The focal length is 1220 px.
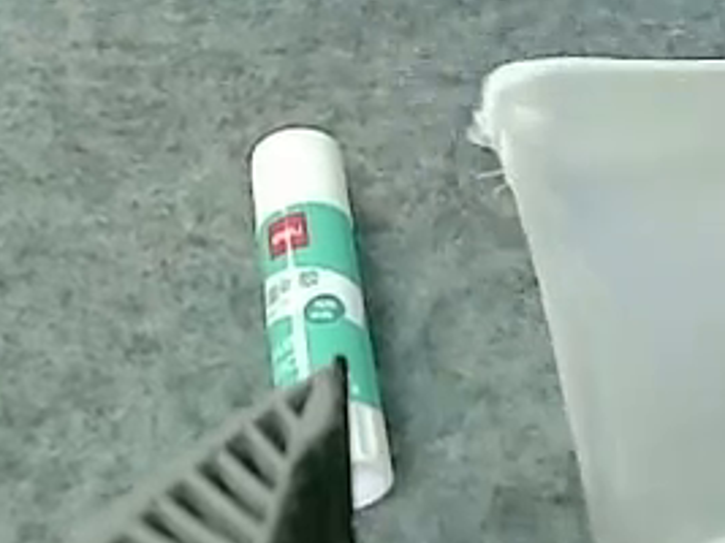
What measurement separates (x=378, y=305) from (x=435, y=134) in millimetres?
57

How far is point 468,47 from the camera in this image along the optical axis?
32.9cm

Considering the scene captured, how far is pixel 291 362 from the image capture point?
248 mm

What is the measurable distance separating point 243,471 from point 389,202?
183 millimetres

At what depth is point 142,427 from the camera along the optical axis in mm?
255

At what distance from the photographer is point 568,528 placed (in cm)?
23.1

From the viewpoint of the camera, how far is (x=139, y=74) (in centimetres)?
32.7

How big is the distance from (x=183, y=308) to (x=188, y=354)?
13 millimetres

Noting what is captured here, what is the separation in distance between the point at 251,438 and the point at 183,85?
21.9 centimetres

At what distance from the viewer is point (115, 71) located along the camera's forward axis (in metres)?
0.328

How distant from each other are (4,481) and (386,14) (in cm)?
16.3

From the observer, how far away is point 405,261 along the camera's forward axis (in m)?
0.278

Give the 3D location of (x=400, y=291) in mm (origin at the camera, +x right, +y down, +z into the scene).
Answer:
(8, 5, 272)

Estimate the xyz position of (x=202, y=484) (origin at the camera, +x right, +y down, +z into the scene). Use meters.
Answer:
(-0.014, 0.019, 0.110)

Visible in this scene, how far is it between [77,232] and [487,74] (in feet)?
0.368

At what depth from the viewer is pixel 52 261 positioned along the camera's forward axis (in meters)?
0.286

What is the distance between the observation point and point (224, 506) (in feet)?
0.351

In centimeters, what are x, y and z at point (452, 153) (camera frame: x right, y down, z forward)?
(2.2, -2.9, 30.2)
